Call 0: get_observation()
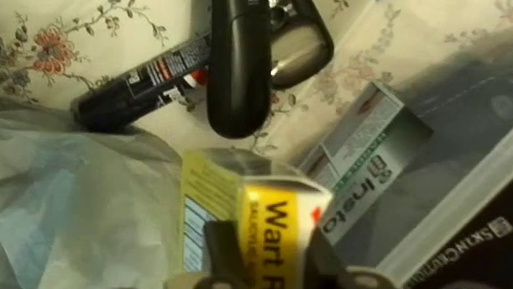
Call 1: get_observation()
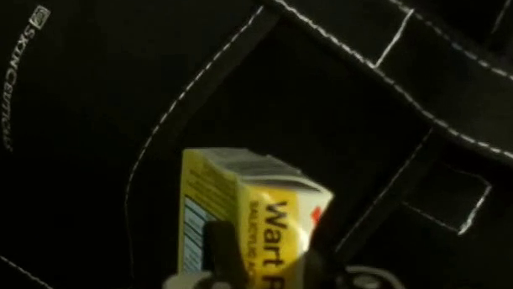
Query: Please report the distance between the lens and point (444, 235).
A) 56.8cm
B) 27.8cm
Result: B)
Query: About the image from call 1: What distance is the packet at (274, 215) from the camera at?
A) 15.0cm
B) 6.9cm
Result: A)
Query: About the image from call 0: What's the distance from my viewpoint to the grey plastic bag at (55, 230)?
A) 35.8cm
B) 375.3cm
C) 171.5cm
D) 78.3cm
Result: A)
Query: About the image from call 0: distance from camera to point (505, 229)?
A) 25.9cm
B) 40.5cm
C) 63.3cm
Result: B)
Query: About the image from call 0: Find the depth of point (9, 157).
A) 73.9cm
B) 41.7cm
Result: B)
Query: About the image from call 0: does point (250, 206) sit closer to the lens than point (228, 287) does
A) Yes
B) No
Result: B)
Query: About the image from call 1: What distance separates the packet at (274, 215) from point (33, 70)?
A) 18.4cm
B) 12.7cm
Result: A)
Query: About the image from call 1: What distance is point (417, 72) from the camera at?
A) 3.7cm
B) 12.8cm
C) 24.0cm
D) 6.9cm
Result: C)
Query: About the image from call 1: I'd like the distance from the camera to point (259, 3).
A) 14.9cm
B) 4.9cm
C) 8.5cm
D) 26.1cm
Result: D)
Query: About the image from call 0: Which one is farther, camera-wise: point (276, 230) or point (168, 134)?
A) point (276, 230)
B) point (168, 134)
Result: B)
